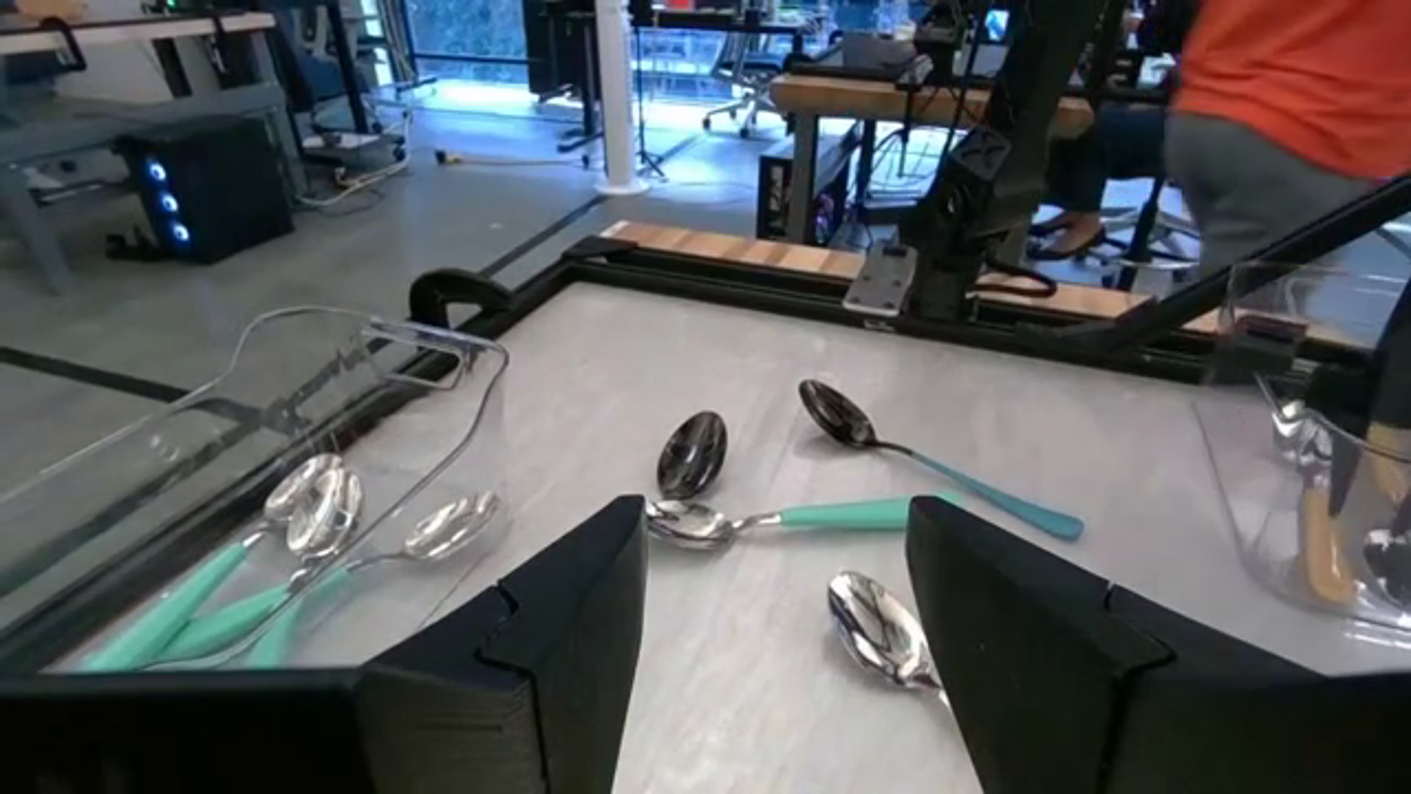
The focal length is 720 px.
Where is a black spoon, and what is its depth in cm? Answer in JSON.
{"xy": [693, 453], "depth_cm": 43.8}
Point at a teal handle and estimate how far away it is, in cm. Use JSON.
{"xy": [139, 642], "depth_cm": 32.4}
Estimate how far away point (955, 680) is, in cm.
8.9
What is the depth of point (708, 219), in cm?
321.4
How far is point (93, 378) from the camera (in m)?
2.085
